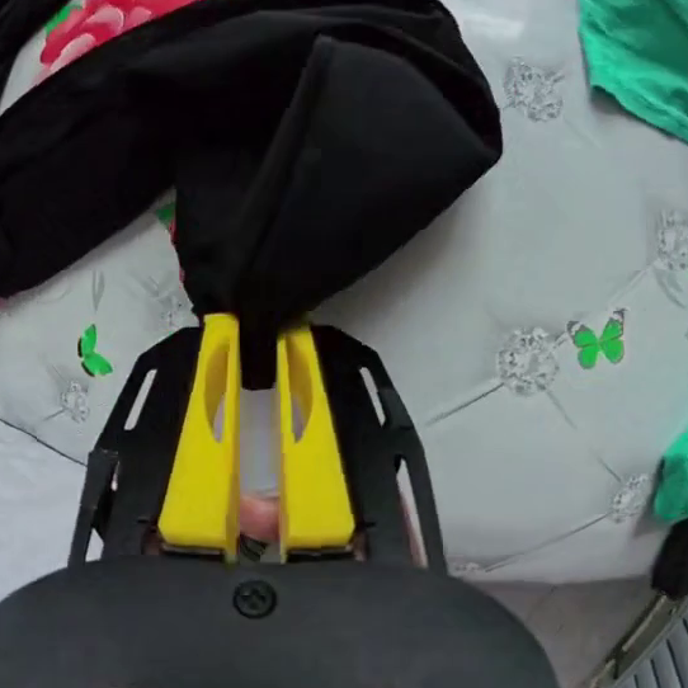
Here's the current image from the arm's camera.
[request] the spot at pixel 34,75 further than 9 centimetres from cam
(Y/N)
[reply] Y
